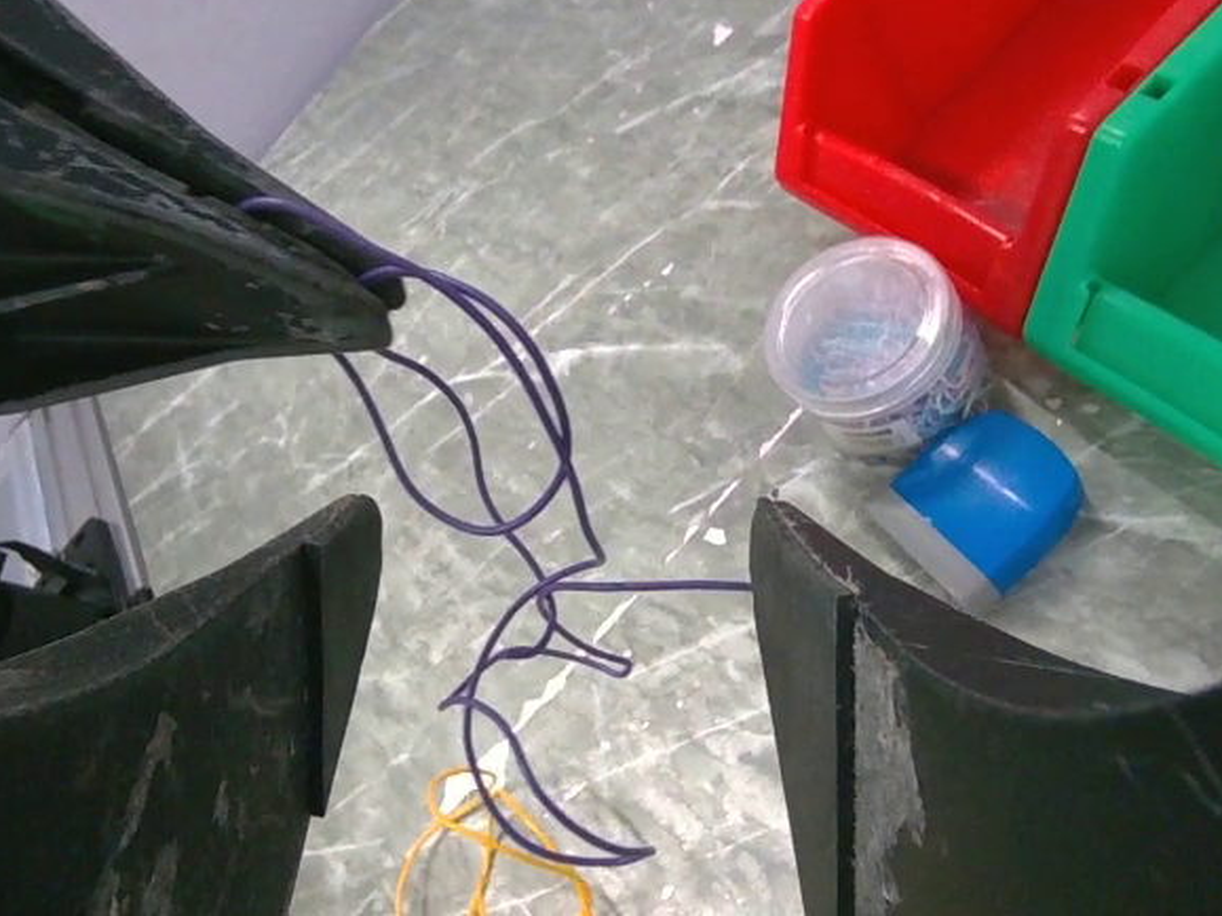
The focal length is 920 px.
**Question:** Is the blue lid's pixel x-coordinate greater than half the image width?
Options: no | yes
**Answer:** yes

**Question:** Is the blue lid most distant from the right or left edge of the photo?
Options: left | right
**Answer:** left

